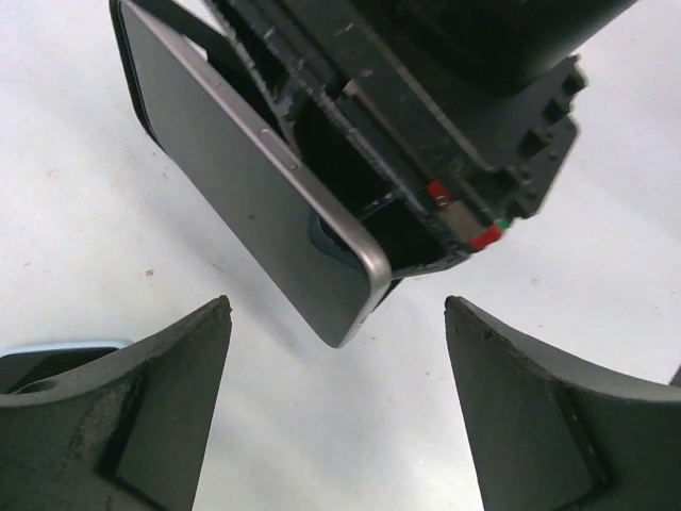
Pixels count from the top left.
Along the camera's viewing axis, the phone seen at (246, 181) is 14.2 cm out.
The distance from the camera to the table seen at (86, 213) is 23.2 cm.
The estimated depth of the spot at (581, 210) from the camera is 23.9 cm.
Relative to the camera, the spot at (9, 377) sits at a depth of 20.0 cm.
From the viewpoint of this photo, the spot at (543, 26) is 7.2 cm away.
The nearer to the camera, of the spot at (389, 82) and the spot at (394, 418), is the spot at (389, 82).
